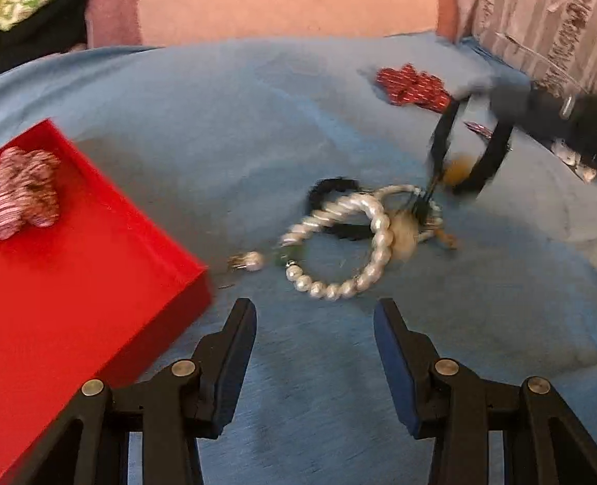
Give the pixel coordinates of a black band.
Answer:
[326,191]

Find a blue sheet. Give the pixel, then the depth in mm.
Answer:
[194,127], 264 mm

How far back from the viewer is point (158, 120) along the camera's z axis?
0.268 m

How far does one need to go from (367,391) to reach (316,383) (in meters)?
0.026

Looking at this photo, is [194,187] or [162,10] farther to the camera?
[162,10]

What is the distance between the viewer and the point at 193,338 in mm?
156

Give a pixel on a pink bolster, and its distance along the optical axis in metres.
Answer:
(288, 3), 0.441 metres

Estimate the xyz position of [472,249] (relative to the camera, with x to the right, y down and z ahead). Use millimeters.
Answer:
(128, 6, 210)

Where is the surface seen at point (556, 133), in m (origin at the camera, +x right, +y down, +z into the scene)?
(0.103, -0.043, 0.090)

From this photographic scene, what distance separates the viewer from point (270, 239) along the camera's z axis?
20.0 cm

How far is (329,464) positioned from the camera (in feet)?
0.397

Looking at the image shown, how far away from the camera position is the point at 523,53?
1.543 ft

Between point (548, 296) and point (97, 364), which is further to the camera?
point (548, 296)

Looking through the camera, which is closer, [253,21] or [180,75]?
[180,75]

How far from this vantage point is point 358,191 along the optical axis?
9.14 inches

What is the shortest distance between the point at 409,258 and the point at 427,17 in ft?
2.110

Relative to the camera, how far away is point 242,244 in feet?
0.640

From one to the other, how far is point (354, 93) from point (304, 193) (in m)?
0.182

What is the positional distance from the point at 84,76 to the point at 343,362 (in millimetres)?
456

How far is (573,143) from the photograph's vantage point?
8.7 cm
